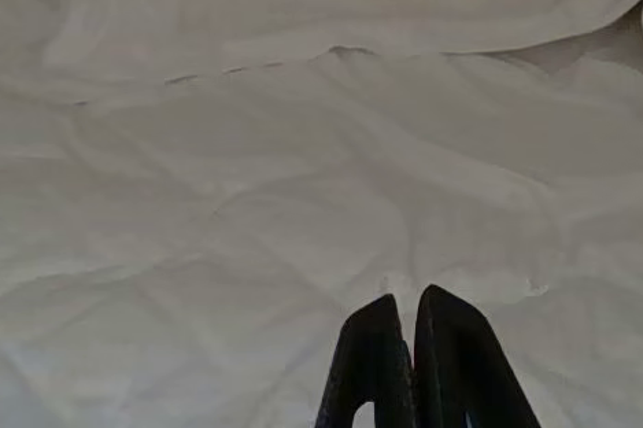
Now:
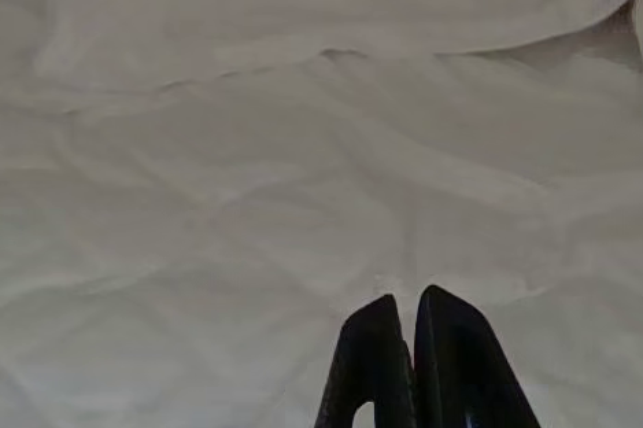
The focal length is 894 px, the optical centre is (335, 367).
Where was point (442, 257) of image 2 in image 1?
[446, 254]
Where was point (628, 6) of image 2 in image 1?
[638, 9]
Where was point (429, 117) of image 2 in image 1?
[437, 115]
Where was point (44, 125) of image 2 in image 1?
[53, 115]
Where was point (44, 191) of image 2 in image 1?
[51, 180]
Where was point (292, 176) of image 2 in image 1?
[298, 171]
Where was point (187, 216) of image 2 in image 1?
[192, 208]
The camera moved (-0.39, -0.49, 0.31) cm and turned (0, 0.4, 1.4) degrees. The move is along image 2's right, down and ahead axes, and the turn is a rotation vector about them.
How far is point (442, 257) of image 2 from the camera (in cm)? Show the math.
In image 1: (446, 254)
Lens distortion: small
Corrected for the turn = (446, 254) rotated by (0, -0.4, -1.4) degrees = (437, 251)
Shift in y = 251 - 257 = -6 px, too small to triangulate
Depth by eye ≈ 69.9 cm
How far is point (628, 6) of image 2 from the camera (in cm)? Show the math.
In image 1: (638, 9)
Lens distortion: small
Corrected for the turn = (638, 9) rotated by (0, -0.4, -1.4) degrees = (622, 3)
Shift in x = 622 - 628 = -6 px, too small to triangulate
Depth by eye ≈ 93.7 cm
